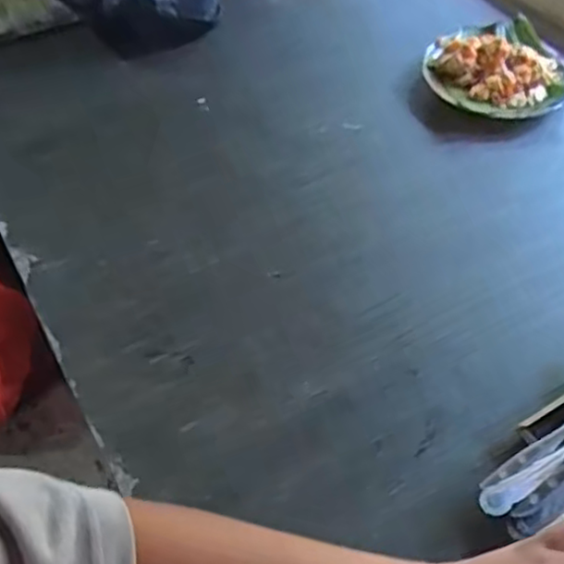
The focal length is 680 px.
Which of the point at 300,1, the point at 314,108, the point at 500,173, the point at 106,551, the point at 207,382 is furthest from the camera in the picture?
the point at 300,1

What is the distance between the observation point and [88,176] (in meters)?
0.819

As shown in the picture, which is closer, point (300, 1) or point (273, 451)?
point (273, 451)

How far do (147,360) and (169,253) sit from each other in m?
0.135

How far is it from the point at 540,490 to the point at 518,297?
21.5 cm

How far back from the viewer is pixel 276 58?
909 mm

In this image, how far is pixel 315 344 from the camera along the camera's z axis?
0.633m

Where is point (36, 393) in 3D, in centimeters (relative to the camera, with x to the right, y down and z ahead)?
(-56.9, 26.0, 158.7)

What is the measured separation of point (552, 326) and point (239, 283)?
0.306 metres

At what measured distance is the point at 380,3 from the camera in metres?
1.045

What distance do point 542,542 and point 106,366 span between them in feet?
1.290

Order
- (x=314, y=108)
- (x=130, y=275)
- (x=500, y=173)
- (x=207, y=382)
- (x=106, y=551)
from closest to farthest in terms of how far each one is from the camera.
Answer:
1. (x=106, y=551)
2. (x=207, y=382)
3. (x=130, y=275)
4. (x=500, y=173)
5. (x=314, y=108)

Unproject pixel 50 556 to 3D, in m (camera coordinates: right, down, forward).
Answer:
(-0.113, 0.135, 0.333)

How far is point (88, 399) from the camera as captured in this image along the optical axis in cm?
60.7

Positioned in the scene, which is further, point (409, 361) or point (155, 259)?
point (155, 259)

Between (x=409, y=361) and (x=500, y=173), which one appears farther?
(x=500, y=173)

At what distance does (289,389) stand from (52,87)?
1.698ft

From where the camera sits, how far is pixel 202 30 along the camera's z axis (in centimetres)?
96.6

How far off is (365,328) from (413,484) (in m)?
0.158

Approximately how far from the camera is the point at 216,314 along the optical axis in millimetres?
650

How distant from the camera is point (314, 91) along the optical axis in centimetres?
89.5

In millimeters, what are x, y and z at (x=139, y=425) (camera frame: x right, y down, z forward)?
(-122, 123, 581)

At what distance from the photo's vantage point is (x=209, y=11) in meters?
0.947
